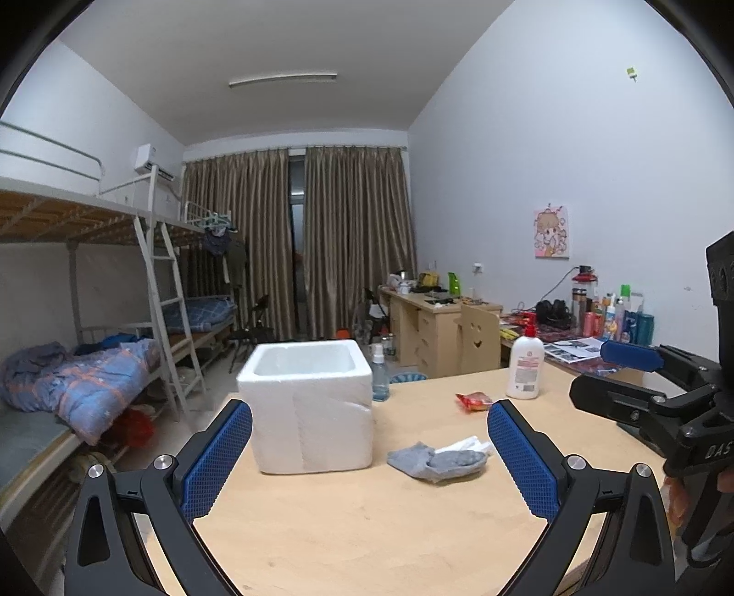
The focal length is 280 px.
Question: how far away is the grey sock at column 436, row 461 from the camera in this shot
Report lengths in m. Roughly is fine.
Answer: approx. 0.36 m

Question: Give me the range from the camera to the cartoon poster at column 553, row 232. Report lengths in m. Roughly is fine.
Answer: approx. 1.33 m

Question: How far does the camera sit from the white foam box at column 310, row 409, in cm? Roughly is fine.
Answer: approx. 35 cm

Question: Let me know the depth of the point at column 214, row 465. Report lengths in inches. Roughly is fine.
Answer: approx. 3 in

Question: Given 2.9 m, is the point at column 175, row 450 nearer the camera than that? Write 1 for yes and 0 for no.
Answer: 1

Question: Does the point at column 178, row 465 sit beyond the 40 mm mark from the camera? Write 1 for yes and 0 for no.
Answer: 1

